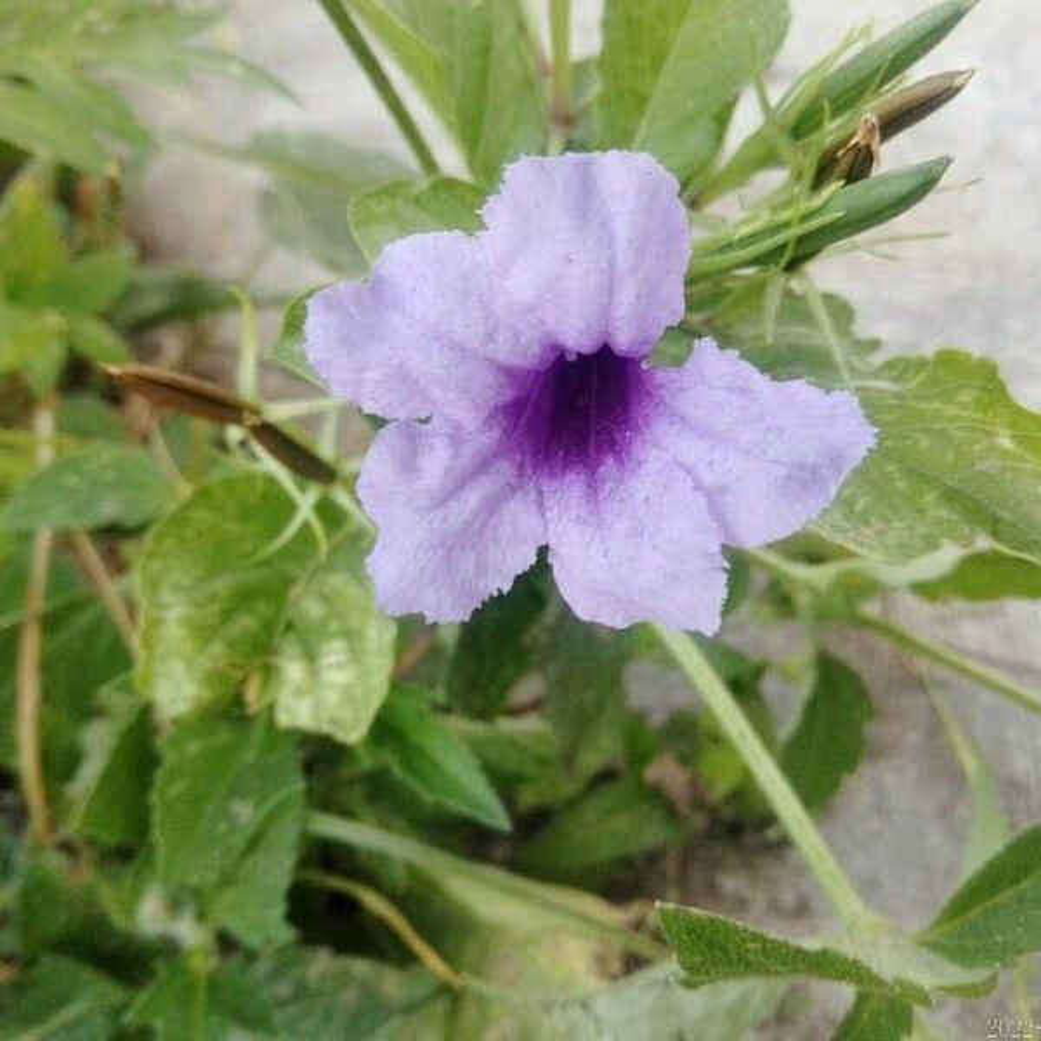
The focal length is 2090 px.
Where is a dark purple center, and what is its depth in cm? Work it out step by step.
Pixel: (578, 410)
Edges: (519, 450), (642, 368)
Span in the image = sqrt((642 - 519)^2 + (450 - 368)^2) = 148 px
Physical span ≈ 1.3 cm
Distance = focal length * physical span / span in the image = 2090 * 1.3 / 148 = 18.4 cm
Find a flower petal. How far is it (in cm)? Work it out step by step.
Pixel: (757, 443)
Edges: (649, 373), (837, 488)
Span in the image = sqrt((837 - 649)^2 + (488 - 373)^2) = 220 px
Physical span ≈ 1.8 cm
Distance = focal length * physical span / span in the image = 2090 * 1.8 / 220 = 17.1 cm
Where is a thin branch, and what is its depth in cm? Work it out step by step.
Pixel: (33, 656)
Edges: (33, 840), (40, 403)
Span in the image = sqrt((40 - 33)^2 + (840 - 403)^2) = 437 px
Physical span ≈ 5.6 cm
Distance = focal length * physical span / span in the image = 2090 * 5.6 / 437 = 26.8 cm
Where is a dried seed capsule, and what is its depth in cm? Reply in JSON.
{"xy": [918, 101], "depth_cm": 18.5}
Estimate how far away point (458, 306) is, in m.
0.169
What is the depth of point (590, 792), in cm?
26.5
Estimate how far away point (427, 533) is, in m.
0.174
